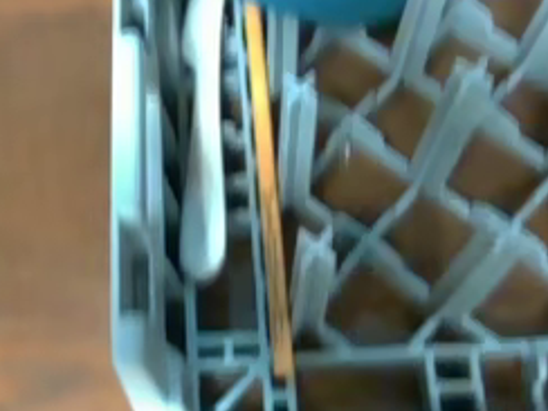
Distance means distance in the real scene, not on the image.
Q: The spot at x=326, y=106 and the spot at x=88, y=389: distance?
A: Approx. 0.158 metres
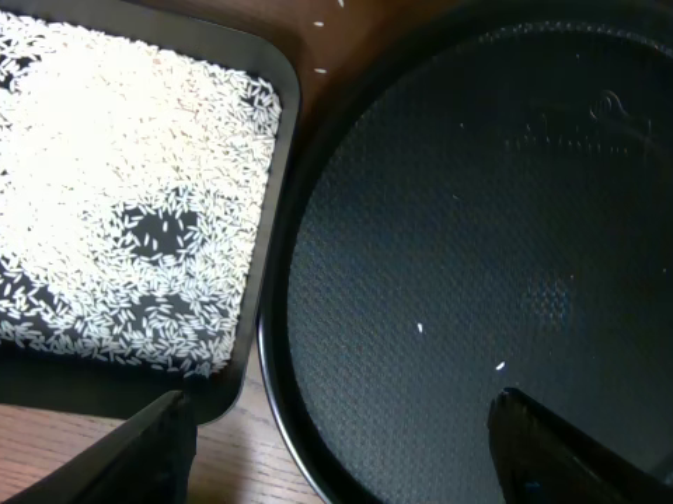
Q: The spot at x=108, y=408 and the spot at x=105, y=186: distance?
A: Approx. 0.114 metres
